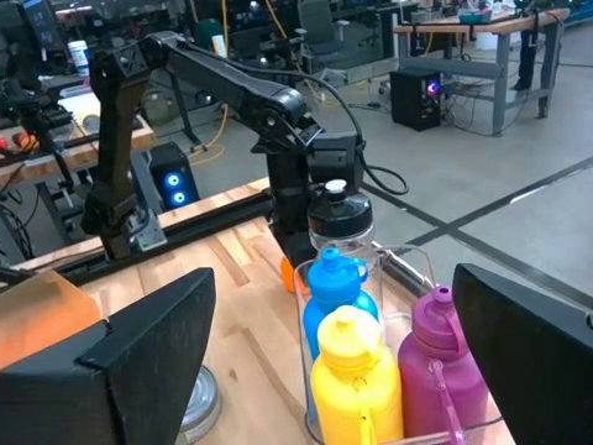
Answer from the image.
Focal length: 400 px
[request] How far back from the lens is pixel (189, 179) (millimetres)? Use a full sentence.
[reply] Pixel (189, 179) sits 2377 millimetres from the camera.
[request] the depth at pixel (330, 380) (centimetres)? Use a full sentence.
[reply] The distance between the lens and pixel (330, 380) is 30.9 centimetres.
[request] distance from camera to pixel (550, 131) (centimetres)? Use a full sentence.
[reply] Pixel (550, 131) has a depth from the camera of 322.1 centimetres.
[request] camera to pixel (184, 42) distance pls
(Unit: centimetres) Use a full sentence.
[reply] The distance between the lens and pixel (184, 42) is 53.1 centimetres.
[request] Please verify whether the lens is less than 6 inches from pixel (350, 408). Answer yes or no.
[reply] no
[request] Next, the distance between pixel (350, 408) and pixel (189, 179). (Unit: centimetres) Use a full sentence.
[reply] The vector from pixel (350, 408) to pixel (189, 179) has a length of 221.8 centimetres.
